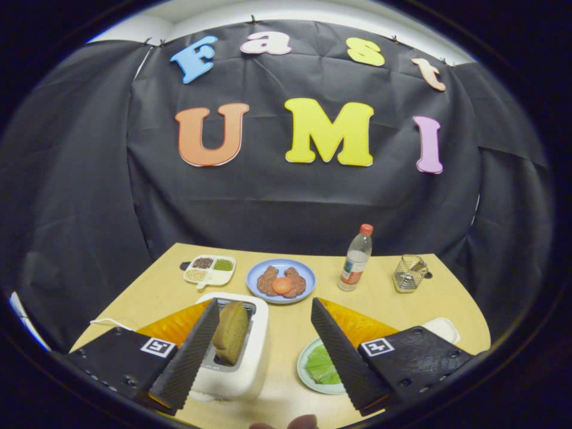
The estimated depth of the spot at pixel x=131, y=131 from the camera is 60 centimetres.
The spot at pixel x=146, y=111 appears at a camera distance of 59 centimetres.
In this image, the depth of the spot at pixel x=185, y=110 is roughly 64 centimetres.
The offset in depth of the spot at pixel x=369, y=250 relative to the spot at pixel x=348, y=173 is -27 centimetres.
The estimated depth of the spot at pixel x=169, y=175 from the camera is 72 centimetres.
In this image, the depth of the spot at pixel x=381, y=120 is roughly 65 centimetres.
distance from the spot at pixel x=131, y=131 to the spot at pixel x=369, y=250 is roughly 112 centimetres
